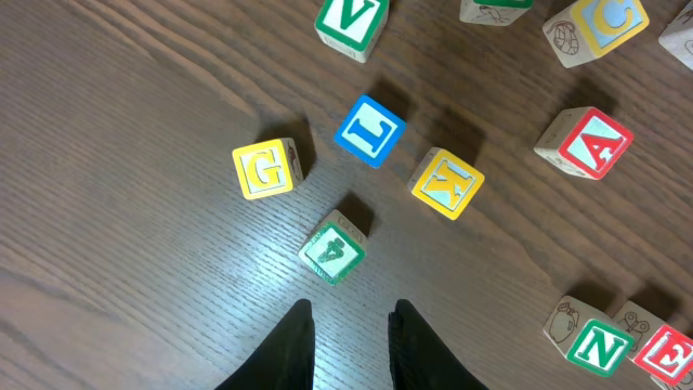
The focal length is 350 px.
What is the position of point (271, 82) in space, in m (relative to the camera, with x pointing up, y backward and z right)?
(0.071, -0.221, -0.049)

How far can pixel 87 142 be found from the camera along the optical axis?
0.776 ft

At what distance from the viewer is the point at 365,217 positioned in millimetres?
232

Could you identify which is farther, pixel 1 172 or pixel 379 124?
pixel 1 172

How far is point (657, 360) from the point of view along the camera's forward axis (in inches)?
8.00

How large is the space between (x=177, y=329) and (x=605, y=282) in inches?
11.76

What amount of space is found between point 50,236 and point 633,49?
402 millimetres

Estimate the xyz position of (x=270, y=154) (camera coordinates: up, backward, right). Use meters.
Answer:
(0.023, -0.198, -0.044)

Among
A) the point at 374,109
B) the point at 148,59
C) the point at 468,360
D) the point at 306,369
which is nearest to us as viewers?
the point at 306,369

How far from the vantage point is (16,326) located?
0.873 ft

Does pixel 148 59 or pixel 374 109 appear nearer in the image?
pixel 374 109

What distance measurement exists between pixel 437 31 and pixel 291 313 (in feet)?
0.623

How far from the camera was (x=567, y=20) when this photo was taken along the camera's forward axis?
0.588 feet

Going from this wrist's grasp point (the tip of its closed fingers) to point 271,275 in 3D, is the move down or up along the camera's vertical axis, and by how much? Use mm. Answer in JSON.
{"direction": "down", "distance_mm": 22}

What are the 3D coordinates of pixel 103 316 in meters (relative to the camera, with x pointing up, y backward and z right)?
(-0.090, -0.259, -0.183)

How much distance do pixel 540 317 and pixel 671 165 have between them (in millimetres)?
124

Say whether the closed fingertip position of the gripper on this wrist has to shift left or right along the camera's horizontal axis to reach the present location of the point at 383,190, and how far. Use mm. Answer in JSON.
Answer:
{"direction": "right", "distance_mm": 23}

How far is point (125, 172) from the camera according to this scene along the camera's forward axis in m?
0.238

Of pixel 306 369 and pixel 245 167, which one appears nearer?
pixel 306 369

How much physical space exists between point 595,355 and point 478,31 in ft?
0.668

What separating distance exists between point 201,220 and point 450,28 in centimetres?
20.2

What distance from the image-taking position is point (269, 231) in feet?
0.782

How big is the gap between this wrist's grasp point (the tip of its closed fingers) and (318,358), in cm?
17.9

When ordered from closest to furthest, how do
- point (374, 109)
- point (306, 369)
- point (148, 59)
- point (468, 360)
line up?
point (306, 369), point (374, 109), point (148, 59), point (468, 360)

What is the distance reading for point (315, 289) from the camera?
24.3 cm

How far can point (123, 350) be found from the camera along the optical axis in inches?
10.35

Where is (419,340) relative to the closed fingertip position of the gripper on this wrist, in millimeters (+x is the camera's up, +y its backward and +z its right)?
(5, 25, 15)
